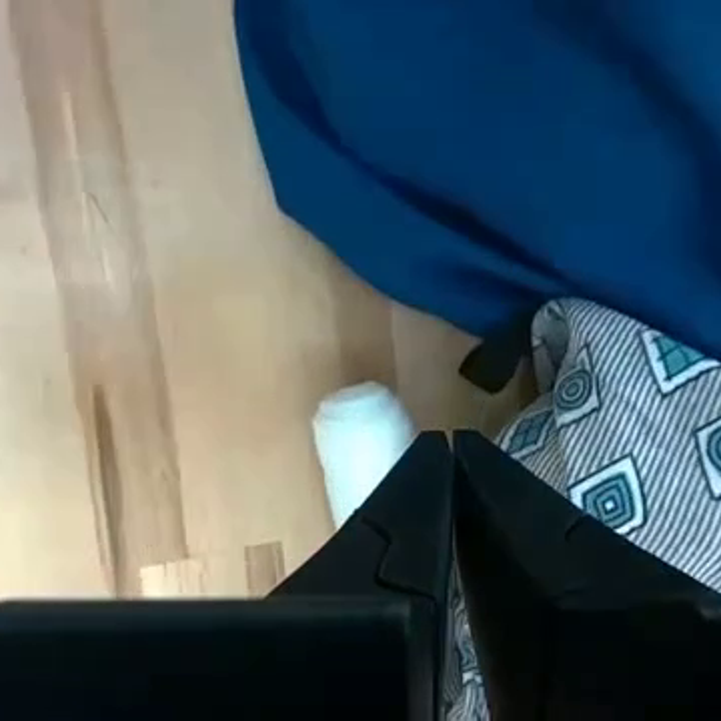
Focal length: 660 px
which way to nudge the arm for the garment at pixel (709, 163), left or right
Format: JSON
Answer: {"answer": "right"}
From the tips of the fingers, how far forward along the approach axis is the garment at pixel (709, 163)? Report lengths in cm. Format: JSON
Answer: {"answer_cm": 7.0}
